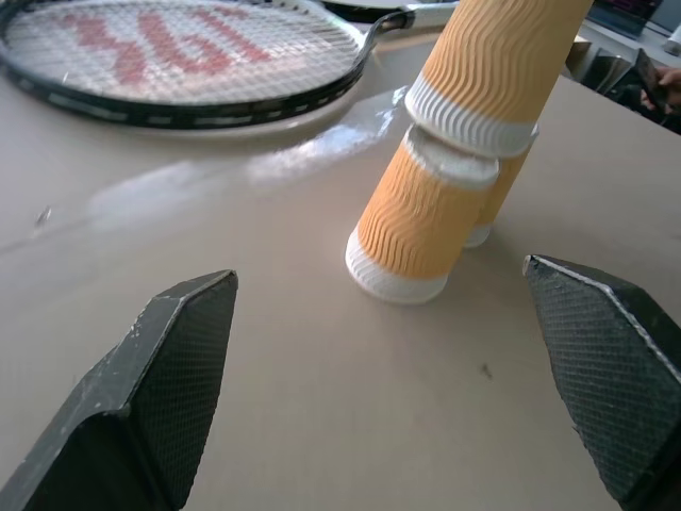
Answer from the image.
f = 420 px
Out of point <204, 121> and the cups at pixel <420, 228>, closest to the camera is the cups at pixel <420, 228>.
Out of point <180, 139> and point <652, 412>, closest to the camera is point <652, 412>.
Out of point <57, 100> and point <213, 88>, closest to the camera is point <57, 100>.
